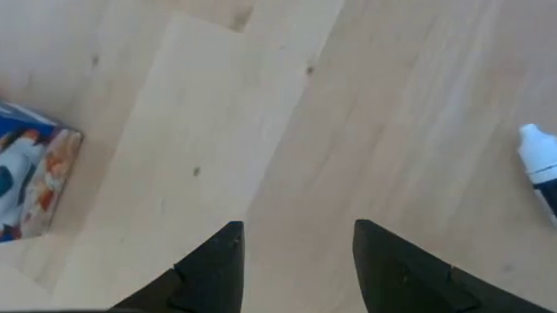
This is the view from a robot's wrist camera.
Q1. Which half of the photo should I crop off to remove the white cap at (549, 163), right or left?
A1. right

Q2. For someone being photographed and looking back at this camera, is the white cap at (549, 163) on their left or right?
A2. left

